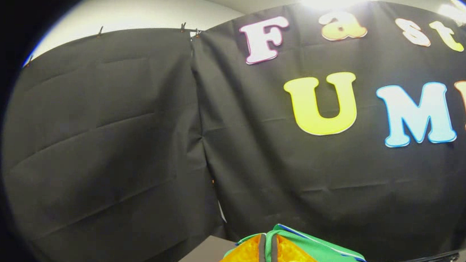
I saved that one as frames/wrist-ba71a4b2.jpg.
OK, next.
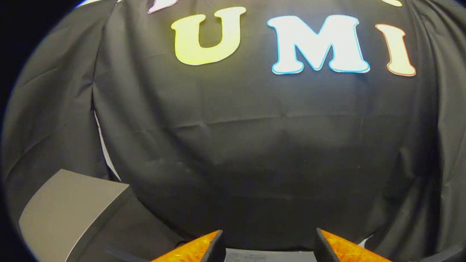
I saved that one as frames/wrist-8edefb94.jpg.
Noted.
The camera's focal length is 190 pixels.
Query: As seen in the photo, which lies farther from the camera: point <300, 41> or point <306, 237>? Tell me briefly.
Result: Looks like point <306, 237>.
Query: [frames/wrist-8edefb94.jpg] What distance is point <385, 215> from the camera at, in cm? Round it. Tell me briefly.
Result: About 66 cm from the camera.
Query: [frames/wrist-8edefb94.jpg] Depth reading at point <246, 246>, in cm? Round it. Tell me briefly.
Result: Looks like 85 cm.
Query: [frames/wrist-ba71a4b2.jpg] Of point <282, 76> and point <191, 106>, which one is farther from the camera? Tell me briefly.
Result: point <191, 106>
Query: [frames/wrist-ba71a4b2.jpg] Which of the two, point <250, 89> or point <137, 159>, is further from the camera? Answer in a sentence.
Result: My answer is point <250, 89>.
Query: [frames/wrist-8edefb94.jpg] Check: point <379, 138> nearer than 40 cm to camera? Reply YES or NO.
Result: NO
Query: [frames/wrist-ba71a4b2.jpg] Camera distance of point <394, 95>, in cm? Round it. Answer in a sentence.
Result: I'd say 56 cm.
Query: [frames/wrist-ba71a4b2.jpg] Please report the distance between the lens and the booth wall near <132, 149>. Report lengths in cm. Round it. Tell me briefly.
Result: Looks like 74 cm.
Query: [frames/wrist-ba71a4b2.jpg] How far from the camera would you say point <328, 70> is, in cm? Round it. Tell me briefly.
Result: Roughly 73 cm from the viewpoint.
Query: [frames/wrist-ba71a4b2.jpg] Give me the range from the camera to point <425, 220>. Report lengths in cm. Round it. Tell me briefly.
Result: 40 cm, roughly.
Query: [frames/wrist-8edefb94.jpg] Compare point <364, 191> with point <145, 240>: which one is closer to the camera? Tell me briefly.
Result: Point <145, 240>, I think.
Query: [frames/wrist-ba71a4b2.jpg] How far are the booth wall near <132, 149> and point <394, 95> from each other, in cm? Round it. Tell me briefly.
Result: About 116 cm.
